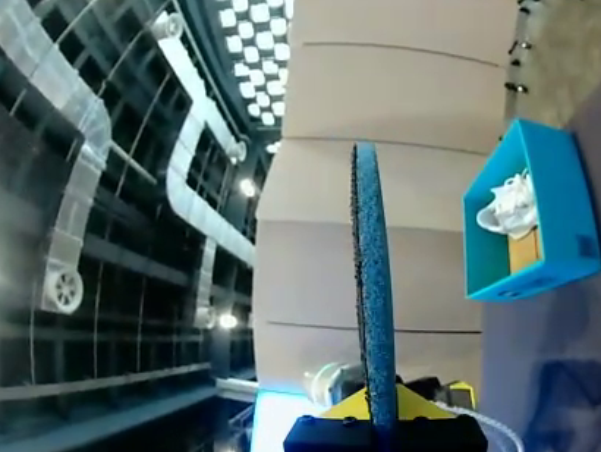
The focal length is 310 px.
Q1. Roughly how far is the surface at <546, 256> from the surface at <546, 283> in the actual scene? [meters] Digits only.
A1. 0.17

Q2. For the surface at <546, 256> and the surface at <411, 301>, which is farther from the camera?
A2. surface at <411, 301>

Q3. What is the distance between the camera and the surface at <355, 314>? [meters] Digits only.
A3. 1.88

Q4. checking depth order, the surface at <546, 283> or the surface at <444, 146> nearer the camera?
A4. surface at <546, 283>

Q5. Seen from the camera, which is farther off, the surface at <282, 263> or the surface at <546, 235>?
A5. surface at <282, 263>

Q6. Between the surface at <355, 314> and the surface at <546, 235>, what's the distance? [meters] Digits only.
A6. 1.62

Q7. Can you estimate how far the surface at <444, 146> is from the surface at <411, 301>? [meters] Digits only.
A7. 1.26

